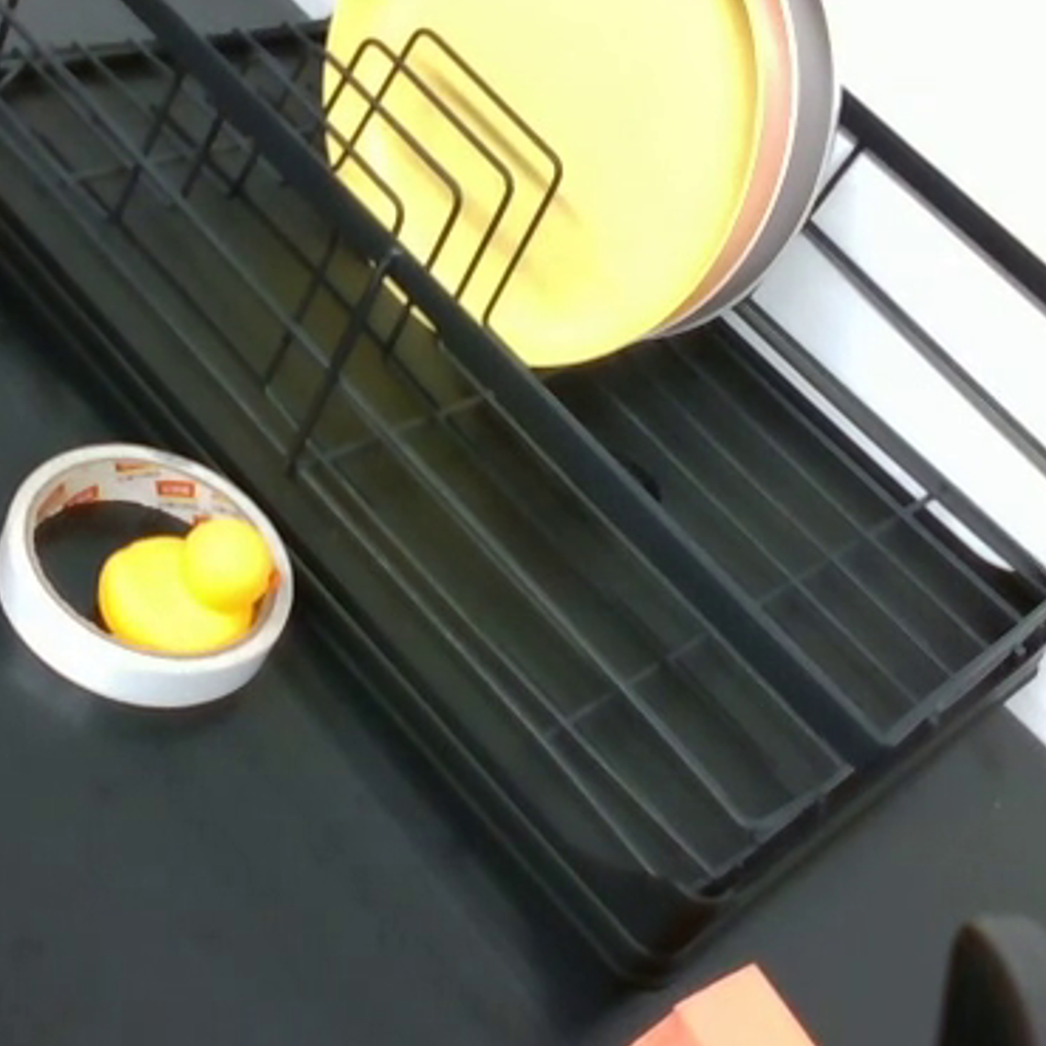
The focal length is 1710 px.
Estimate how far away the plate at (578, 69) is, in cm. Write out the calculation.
True size ≈ 17.1 cm
Edge pixels: (329, 118), (761, 118)
Size in pixels = 761 - 329 = 432 px
Distance from the camera = focal length * true size / size in pixels = 1710 * 17.1 / 432 = 67.7 cm
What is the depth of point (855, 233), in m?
0.75
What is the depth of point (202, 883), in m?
0.49
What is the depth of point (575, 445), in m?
0.49
